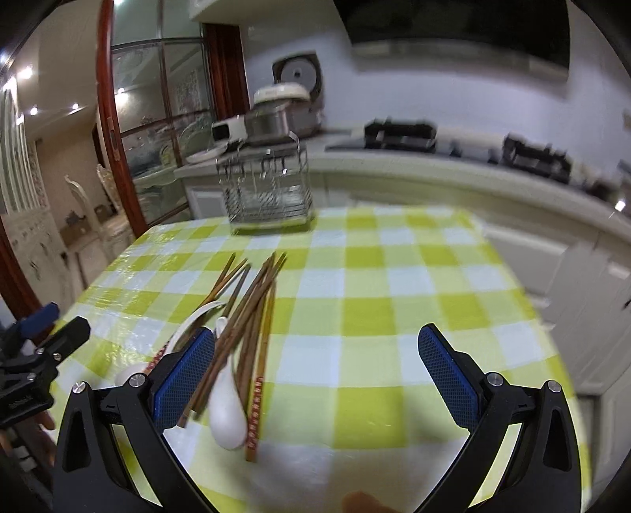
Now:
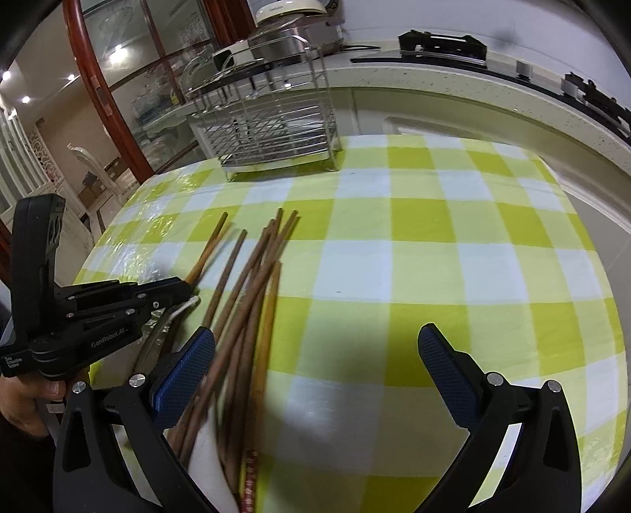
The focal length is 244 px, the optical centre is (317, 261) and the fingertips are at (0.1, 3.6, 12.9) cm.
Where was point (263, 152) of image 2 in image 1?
[262, 215]
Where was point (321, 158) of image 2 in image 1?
[300, 222]
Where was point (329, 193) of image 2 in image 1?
[306, 245]
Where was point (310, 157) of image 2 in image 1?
[293, 221]
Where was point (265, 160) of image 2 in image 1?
[263, 220]
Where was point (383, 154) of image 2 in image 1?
[343, 220]
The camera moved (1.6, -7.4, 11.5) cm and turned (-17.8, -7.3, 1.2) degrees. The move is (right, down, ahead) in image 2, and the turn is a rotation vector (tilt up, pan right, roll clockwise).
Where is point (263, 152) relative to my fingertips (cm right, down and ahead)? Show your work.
In image 1: (262, 215)
Lens distortion: too large to triangulate
Depth ≈ 26.2 cm
Right of the camera ≈ -6.3 cm
Down from the camera ≈ -12.8 cm
Offset = (right, down, depth) − fingertips = (-6.3, -12.8, 26.2) − (0.1, 3.6, 12.9) = (-6.4, -16.4, 13.3) cm
Between the fingers? no
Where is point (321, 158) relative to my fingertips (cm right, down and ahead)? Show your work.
In image 1: (300, 222)
Lens distortion: too large to triangulate
Depth ≈ 25.7 cm
Right of the camera ≈ 0.5 cm
Down from the camera ≈ -11.5 cm
Offset = (right, down, depth) − fingertips = (0.5, -11.5, 25.7) − (0.1, 3.6, 12.9) = (0.4, -15.1, 12.8) cm
Between the fingers? no
